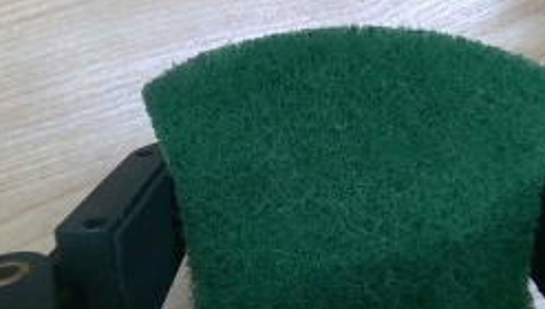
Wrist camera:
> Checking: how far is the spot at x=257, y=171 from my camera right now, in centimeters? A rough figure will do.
It's about 7 centimeters away.
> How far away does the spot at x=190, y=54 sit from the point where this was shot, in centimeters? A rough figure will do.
13 centimeters.
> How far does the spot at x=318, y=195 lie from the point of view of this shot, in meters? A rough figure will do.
Estimated at 0.07 meters.
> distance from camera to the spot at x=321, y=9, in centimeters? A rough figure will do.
Its depth is about 13 centimeters.
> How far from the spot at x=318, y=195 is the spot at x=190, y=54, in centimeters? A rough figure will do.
Close to 8 centimeters.
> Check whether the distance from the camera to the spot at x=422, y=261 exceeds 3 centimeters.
Yes.
